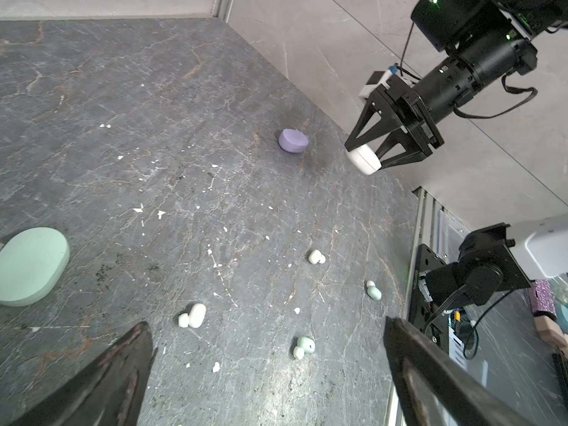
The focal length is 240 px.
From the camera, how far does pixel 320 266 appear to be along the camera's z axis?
1.197ft

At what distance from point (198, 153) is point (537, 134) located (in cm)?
67.4

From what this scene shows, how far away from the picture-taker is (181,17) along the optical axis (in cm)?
55.1

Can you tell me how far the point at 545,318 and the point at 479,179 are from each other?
0.31 m

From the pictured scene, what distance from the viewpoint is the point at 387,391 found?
31.7cm

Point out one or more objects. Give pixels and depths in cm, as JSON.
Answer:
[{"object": "tiny shiny white plastic earbud", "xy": [195, 316], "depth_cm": 23.8}]

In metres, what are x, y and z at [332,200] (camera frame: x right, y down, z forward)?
(0.091, -0.023, 0.456)

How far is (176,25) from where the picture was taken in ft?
1.65

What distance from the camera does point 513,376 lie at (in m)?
0.45

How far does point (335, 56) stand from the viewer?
0.60 m

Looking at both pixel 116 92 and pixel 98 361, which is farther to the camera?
pixel 116 92

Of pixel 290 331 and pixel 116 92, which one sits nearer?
pixel 290 331

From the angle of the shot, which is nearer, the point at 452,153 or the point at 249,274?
the point at 249,274

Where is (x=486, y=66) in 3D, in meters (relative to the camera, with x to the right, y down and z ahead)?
(0.231, -0.157, 0.277)

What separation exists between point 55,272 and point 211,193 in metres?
0.18

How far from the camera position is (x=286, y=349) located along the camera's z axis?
279mm

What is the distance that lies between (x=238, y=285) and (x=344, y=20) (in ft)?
1.99

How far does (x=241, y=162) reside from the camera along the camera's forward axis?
393 millimetres
